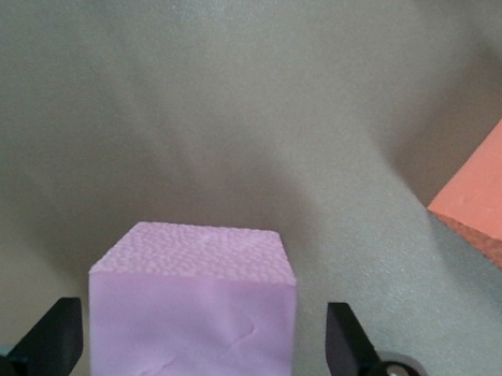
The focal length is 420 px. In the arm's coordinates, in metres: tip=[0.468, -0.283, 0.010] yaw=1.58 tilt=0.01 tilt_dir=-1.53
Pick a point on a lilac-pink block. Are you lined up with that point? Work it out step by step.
Lilac-pink block: pixel (192, 301)
Spot straight below the gripper: (205, 323)
Error right in the image ≈ 0.000 m
Error up in the image ≈ 0.027 m
Image right, in the arm's axes = (cos(yaw), sin(yaw)) = (cos(1.58), sin(1.58)) = (-0.009, 1.000)
Image up, in the arm's axes = (-sin(yaw), cos(yaw)) = (-1.000, -0.009)
Move = error right × image right + error up × image up = 0.000 × (-0.009, 1.000) + 0.027 × (-1.000, -0.009) = (-0.027, 0.000) m
Goal = tip + move = (0.468, -0.283) + (-0.027, 0.000) = (0.441, -0.283) m
Distance to move = √((-0.027)² + 0.000²) = 0.027 m
Lined up (within 0.02 m)? 0.027 ≥ 0.02, so no
